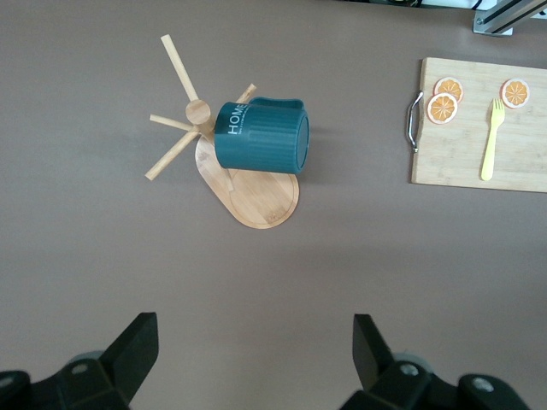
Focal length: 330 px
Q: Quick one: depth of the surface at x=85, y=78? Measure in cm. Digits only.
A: 58.1
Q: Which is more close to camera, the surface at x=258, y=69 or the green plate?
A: can't see any green plate
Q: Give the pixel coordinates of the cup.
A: x=261, y=137
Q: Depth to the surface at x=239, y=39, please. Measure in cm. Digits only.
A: 60.1
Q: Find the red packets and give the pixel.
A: not in this picture
